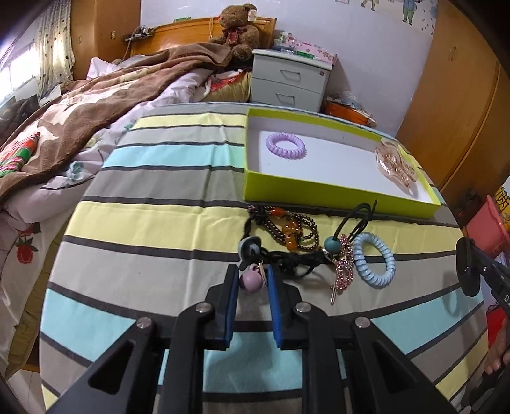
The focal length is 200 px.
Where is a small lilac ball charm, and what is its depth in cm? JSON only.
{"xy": [250, 281], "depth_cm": 11.7}
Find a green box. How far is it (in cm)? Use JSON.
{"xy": [264, 187], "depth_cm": 16.5}
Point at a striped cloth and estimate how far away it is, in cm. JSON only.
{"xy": [153, 233], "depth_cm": 15.0}
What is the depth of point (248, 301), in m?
0.127
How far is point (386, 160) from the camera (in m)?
0.236
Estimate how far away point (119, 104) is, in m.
0.432
